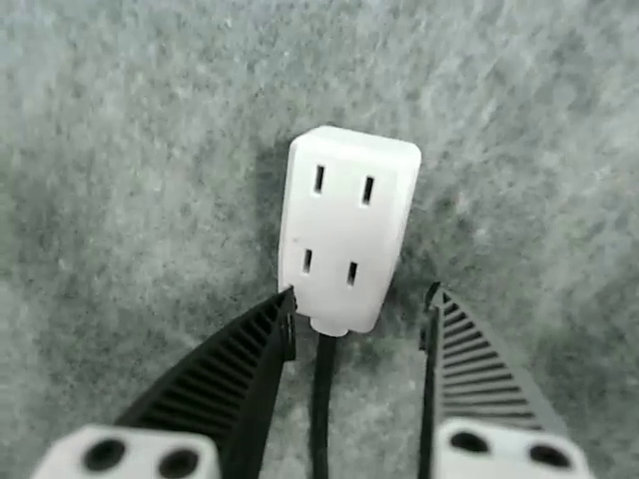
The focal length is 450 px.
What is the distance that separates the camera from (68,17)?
122mm

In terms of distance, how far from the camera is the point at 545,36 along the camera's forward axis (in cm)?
11.0

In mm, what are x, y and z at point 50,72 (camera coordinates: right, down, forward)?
(-75, -47, 126)

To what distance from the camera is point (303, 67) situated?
4.69 inches

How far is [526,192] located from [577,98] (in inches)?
1.00

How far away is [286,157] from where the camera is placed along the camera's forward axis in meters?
0.125

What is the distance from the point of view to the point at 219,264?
13.6cm

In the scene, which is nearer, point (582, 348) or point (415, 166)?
point (415, 166)

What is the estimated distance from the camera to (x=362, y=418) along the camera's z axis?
0.143 metres

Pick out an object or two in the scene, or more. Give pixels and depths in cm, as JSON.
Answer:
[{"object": "grey carpet", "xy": [120, 150], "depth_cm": 13.0}, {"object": "white two-socket plastic outlet block", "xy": [344, 235], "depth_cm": 11.3}]

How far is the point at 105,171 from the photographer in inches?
5.19

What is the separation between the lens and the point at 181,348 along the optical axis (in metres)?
0.144

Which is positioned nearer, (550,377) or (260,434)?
(260,434)

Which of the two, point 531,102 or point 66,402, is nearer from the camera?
point 531,102

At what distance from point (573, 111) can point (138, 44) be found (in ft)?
0.375

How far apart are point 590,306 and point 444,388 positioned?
66 millimetres

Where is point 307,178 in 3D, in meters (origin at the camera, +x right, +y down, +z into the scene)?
(-0.003, -0.015, 0.110)

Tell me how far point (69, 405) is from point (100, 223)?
0.068 m
